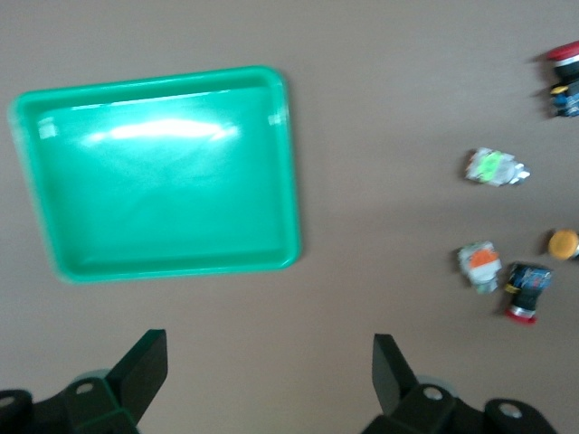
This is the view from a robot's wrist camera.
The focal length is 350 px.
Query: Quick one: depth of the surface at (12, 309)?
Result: roughly 519 millimeters
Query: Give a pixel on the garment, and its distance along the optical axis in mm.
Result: I can't see the garment here.
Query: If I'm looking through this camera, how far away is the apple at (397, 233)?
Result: I can't answer that: there isn't an apple in the photo.
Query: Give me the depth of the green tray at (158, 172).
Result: roughly 458 millimeters
